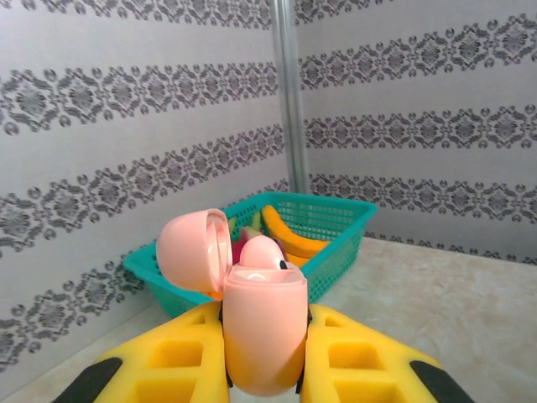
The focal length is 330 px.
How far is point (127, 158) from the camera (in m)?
0.496
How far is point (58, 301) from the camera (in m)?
0.437
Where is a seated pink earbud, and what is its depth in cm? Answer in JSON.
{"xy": [262, 253], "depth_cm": 9.7}
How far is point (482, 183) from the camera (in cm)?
59.4
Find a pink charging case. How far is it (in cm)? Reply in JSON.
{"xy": [264, 328], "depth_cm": 6.9}
